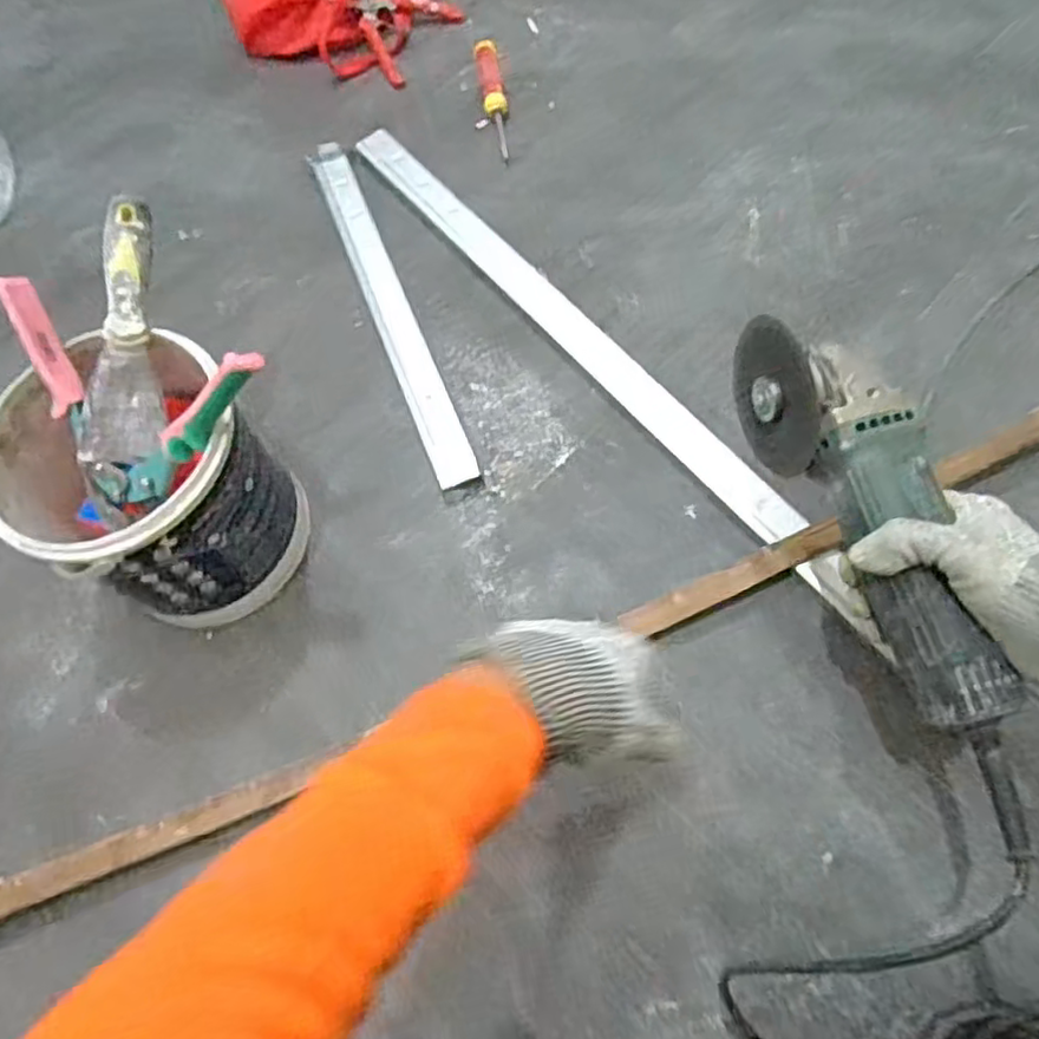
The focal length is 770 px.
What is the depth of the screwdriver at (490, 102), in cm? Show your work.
Edge pixels: (482, 40), (506, 164)
Physical size across the line of sight: about 14.6 cm
Apparent size = sqrt((506 - 482)^2 + (164 - 40)^2) = 126 px
Distance from the camera = focal length * physical size / apparent size = 770 * 14.6 / 126 = 89.2 cm
